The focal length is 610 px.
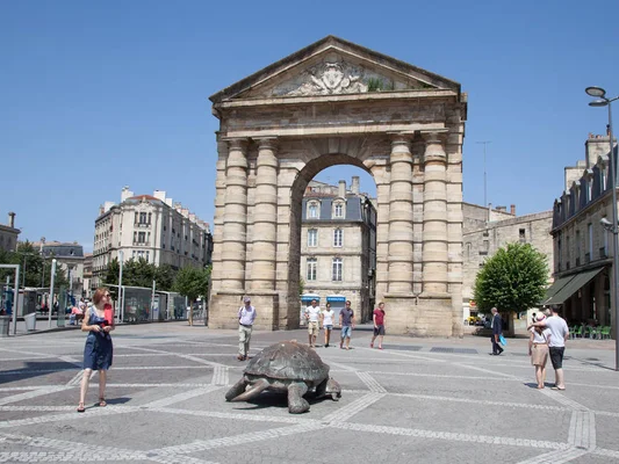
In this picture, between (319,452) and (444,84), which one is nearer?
(319,452)

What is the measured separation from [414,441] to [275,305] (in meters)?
23.0

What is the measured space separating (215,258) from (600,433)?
25.4 m

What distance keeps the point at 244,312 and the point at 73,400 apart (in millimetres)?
6853

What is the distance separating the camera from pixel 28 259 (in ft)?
239

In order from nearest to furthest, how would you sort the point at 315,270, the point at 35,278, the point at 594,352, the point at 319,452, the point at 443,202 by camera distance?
the point at 319,452 < the point at 594,352 < the point at 443,202 < the point at 315,270 < the point at 35,278

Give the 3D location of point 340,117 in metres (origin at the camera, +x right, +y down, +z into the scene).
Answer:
(1.54, -5.62, 29.83)

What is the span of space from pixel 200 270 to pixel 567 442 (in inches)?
1979

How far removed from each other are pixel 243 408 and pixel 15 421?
9.66 ft

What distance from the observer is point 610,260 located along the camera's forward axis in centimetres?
3186

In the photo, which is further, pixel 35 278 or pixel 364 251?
pixel 35 278

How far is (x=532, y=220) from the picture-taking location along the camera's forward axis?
54849 millimetres

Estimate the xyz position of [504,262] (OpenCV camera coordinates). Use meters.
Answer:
(11.74, 1.85, 36.68)

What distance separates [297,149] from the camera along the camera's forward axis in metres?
30.9

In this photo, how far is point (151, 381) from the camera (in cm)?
1113

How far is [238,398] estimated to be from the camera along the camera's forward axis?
8777mm

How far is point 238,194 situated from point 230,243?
2.50 m

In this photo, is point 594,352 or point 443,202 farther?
point 443,202

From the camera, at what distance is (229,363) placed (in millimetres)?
14384

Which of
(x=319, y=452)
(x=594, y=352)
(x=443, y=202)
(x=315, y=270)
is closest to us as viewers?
(x=319, y=452)

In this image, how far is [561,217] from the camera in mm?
46243

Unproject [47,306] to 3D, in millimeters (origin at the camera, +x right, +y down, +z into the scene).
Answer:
(-25357, 7234, 58313)

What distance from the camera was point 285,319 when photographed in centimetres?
3057
